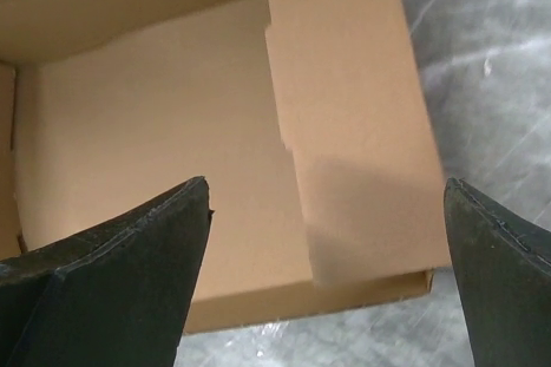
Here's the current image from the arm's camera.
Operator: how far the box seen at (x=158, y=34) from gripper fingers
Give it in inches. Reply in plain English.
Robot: About 8.4 in straight-line.
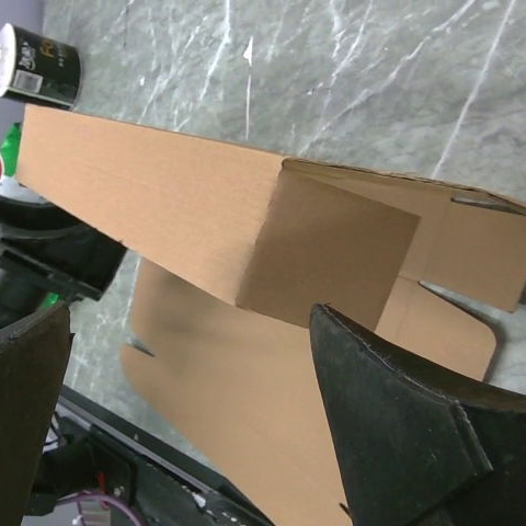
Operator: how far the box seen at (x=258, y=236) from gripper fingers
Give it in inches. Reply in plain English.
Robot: About 1.5 in straight-line.
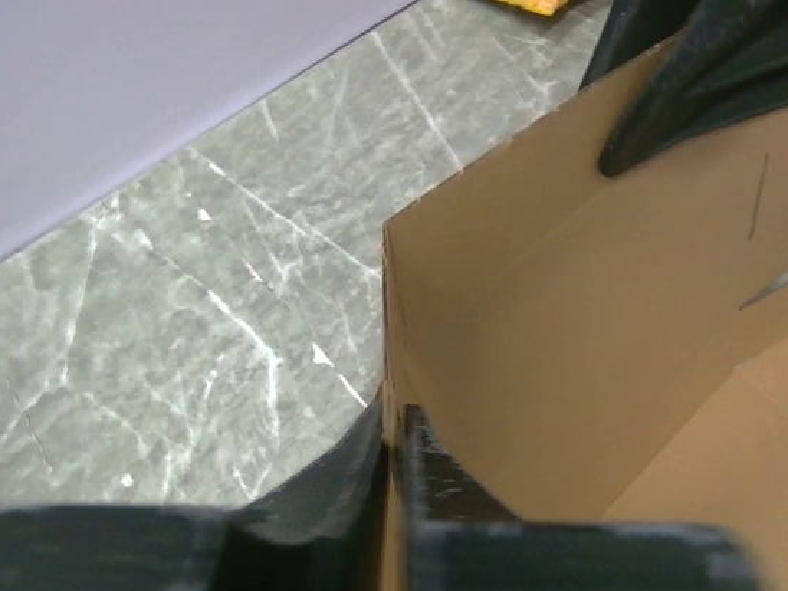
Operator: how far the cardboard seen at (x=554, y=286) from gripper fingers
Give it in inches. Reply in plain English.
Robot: About 3.4 in straight-line.
